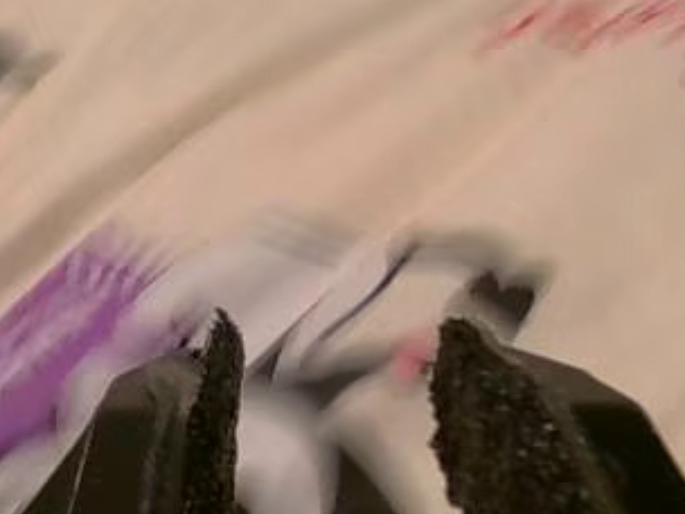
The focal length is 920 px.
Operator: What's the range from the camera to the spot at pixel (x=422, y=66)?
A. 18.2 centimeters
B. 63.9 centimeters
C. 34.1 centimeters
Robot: C
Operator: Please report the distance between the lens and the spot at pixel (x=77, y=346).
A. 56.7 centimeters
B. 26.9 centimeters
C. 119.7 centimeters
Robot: B
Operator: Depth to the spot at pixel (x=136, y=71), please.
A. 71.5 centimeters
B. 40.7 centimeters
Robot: B
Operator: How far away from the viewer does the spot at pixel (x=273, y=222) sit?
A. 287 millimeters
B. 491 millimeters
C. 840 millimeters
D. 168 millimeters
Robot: A
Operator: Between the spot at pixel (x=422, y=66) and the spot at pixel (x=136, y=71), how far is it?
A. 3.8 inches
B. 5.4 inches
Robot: B
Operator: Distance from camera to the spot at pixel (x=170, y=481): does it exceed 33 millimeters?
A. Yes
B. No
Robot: A
